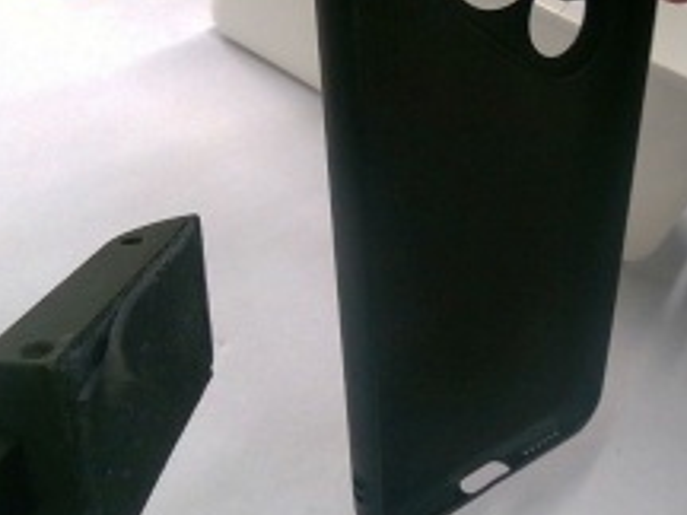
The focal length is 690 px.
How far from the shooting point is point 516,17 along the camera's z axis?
126 mm

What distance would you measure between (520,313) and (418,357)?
2.9cm

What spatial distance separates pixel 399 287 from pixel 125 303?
6.4cm

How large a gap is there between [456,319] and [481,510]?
9.2 centimetres

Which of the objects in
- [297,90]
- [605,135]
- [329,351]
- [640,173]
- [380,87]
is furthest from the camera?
[297,90]

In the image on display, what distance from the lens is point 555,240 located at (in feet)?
0.49

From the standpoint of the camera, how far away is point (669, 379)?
261 millimetres

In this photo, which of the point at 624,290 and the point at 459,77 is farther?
the point at 624,290

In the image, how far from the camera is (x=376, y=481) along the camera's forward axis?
0.15 meters

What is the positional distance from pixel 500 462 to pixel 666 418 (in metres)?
0.11

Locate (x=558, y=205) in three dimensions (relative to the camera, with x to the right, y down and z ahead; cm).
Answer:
(4.7, -1.2, 14.7)

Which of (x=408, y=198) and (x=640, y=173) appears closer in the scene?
(x=408, y=198)

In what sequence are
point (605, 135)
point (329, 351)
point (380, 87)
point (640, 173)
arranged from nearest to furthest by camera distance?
point (380, 87) → point (605, 135) → point (329, 351) → point (640, 173)

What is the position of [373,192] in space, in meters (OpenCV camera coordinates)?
(0.006, -0.011, 0.120)

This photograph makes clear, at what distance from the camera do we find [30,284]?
0.24 metres

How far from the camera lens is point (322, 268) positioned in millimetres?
269

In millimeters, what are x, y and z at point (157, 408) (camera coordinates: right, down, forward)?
(-22, 18, 83)

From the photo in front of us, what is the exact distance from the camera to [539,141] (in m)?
0.14

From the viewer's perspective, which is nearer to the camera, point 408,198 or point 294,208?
point 408,198

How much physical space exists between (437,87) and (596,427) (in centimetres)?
16.6

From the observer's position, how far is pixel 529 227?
145 mm

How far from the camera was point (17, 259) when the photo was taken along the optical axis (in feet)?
0.80
